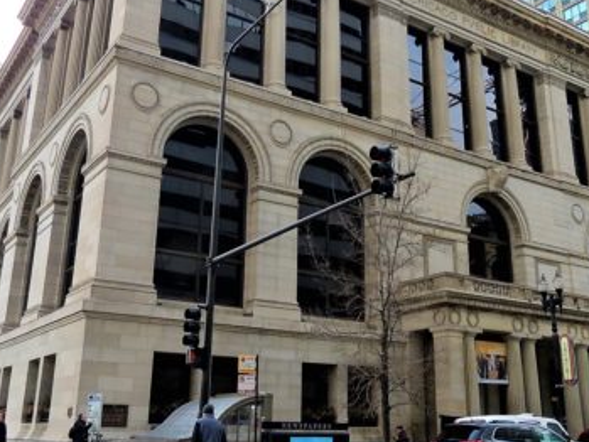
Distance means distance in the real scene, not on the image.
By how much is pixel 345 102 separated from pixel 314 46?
10.5 ft

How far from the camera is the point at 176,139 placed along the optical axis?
1202 inches

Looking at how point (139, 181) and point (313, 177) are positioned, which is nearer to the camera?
point (139, 181)

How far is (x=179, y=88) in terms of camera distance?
98.9 ft

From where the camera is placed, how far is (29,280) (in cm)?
3825

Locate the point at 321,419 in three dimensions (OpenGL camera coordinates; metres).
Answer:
(1.14, -8.24, -30.26)

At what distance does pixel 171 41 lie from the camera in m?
31.4

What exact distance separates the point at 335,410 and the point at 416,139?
47.3 ft

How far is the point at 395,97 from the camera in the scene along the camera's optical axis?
122 ft

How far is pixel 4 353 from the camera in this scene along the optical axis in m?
36.1

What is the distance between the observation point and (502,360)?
3108 cm

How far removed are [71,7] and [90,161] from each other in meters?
14.4

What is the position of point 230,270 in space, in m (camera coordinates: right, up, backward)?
(-2.70, -2.09, -30.53)

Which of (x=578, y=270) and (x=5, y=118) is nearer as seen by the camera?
(x=578, y=270)

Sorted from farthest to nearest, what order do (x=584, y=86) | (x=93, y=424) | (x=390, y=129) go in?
(x=584, y=86) > (x=390, y=129) > (x=93, y=424)

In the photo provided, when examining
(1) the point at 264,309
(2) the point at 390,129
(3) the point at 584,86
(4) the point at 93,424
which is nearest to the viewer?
(4) the point at 93,424

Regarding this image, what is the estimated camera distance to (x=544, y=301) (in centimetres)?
2848

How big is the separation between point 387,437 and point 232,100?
53.2 feet

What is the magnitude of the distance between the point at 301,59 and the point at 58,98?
46.1ft

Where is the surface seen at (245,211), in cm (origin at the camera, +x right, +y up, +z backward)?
(-212, 42, -3128)

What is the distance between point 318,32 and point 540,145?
1704cm

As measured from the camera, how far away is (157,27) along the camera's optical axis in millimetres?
30440

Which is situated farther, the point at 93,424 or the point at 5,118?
the point at 5,118
